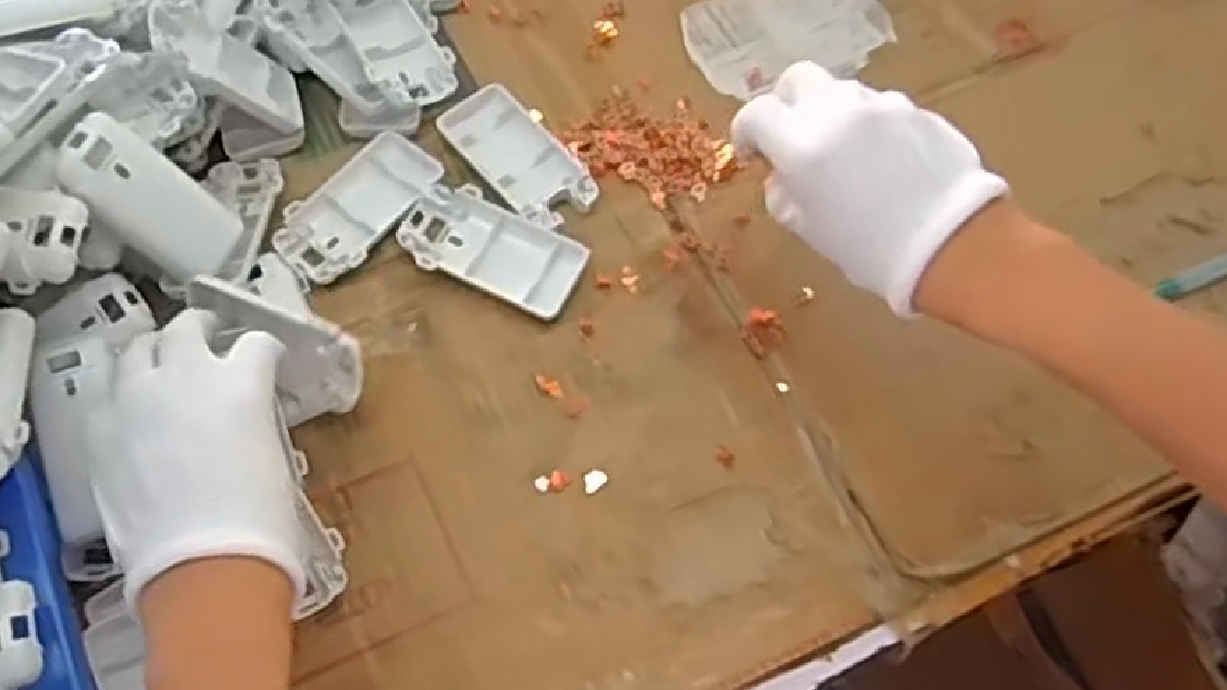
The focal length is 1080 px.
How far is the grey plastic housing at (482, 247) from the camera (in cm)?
57.4
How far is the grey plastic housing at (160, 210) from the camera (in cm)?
53.3
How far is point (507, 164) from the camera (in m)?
0.591
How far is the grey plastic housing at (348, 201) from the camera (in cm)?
59.1
